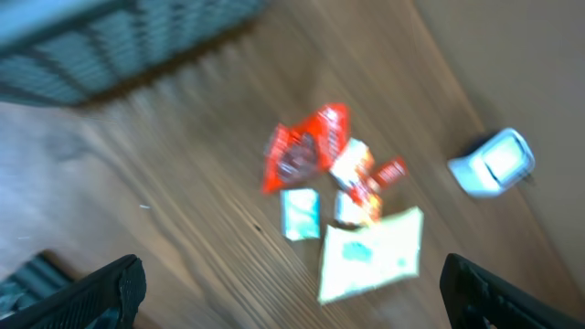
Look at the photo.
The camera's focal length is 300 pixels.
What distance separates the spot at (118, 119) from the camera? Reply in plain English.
From where the picture was taken, the spot at (118, 119) is about 15.6 in away.

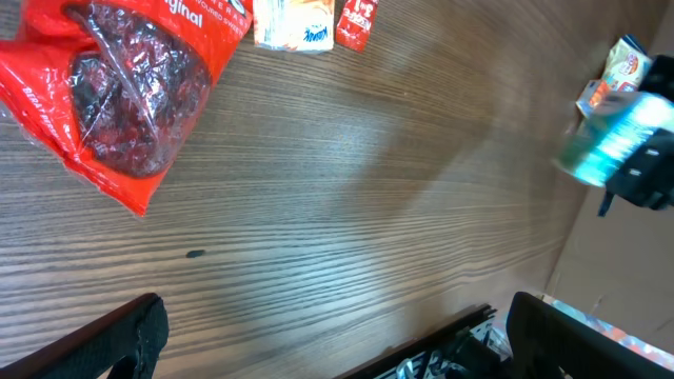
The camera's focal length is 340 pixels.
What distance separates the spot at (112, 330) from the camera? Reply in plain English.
From where the picture was taken, the spot at (112, 330) is about 2.9 in away.

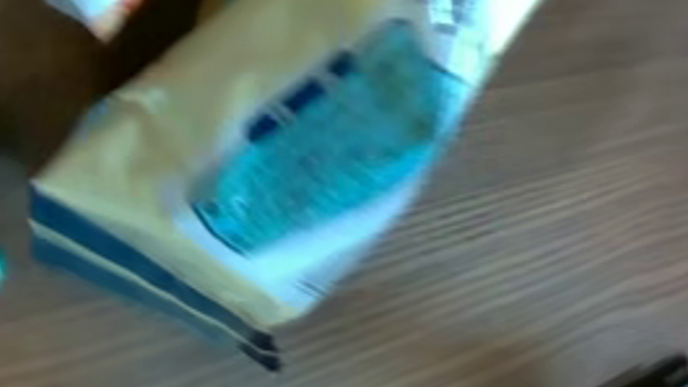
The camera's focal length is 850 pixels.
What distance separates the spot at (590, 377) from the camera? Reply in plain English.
From where the picture was taken, the spot at (590, 377) is about 21.5 in away.

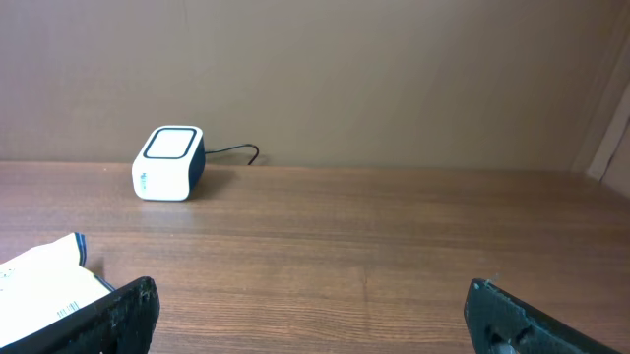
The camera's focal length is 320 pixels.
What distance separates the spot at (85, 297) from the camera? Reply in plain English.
From where the picture was taken, the spot at (85, 297) is about 11.8 in away.

